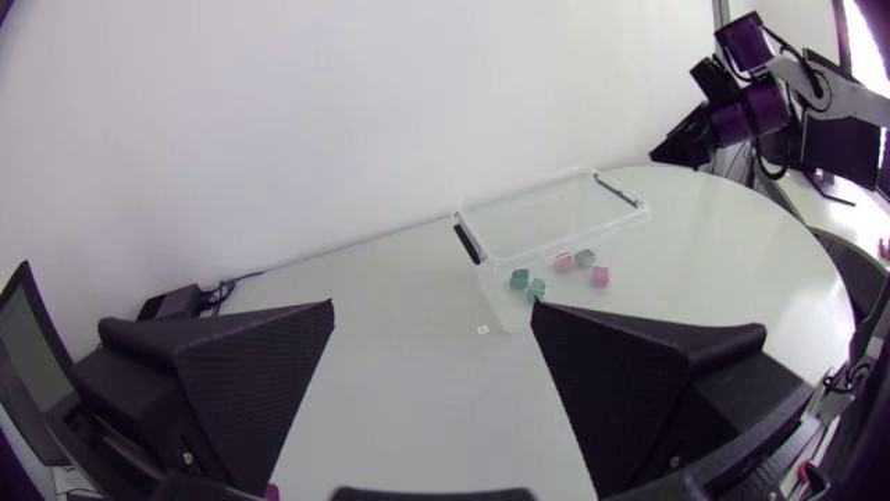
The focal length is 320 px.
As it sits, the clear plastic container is 0.18 m tall.
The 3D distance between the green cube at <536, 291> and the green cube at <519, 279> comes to 0.05 m.
